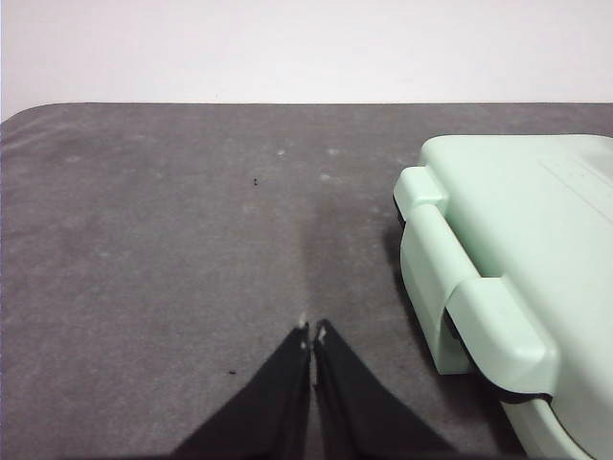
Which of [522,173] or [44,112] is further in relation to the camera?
[44,112]

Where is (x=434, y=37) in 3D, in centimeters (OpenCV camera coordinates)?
(18.1, -29.0, 65.7)

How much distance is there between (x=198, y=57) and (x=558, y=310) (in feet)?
1.985

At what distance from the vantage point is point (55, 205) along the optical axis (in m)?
0.402

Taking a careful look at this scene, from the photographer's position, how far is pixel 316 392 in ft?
0.433

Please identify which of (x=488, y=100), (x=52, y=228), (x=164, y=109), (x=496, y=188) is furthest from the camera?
(x=488, y=100)

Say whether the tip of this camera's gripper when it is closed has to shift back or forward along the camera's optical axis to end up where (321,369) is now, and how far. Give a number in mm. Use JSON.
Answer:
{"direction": "back", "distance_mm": 20}

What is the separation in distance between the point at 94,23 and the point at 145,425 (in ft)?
1.904

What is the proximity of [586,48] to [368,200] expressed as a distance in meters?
0.526

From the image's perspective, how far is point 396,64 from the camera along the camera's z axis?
67.3cm

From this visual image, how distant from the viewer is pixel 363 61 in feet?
2.185

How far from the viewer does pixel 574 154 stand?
0.311 meters

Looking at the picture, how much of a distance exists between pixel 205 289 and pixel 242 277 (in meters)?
0.029

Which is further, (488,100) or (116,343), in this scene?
(488,100)

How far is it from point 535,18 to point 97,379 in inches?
28.85

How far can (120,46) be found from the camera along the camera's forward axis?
2.035ft

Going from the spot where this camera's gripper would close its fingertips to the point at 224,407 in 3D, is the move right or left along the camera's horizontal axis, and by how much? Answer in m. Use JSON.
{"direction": "left", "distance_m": 0.017}

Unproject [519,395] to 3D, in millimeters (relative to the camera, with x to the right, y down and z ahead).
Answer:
(82, 66, 175)

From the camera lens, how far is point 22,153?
49.5cm

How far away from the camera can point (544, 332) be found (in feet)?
0.574

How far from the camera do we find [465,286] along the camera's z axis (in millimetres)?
206

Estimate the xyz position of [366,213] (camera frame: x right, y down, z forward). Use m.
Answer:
(0.049, -0.016, 0.408)

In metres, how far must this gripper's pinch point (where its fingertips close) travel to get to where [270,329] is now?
0.164

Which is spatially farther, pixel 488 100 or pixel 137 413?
pixel 488 100

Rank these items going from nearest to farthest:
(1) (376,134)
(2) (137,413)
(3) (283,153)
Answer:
(2) (137,413) < (3) (283,153) < (1) (376,134)

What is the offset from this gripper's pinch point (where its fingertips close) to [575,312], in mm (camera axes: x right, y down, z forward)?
(104, 3, 53)

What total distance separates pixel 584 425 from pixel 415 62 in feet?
2.026
